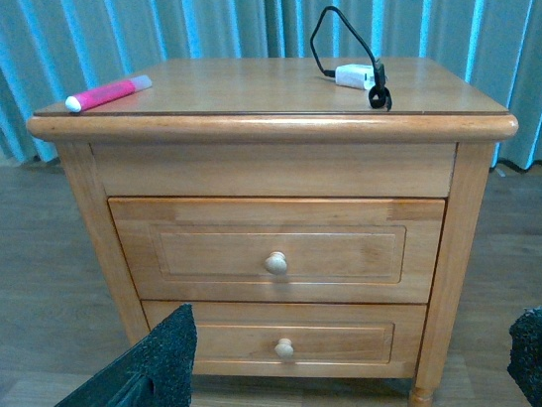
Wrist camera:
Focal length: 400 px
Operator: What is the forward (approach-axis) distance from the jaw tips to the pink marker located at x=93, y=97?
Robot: Around 33.8 cm
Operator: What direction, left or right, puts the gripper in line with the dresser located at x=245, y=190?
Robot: Left
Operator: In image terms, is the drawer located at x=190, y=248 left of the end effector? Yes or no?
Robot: Yes
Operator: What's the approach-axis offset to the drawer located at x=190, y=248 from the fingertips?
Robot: Around 31.2 cm
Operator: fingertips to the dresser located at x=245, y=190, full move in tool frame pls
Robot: 8.7 cm left, 10.5 cm down, 31.0 cm forward
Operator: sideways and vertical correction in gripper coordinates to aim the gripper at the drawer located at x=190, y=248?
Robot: 15.8 cm left, 18.1 cm down
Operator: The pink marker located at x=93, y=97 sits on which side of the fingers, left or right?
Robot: Left
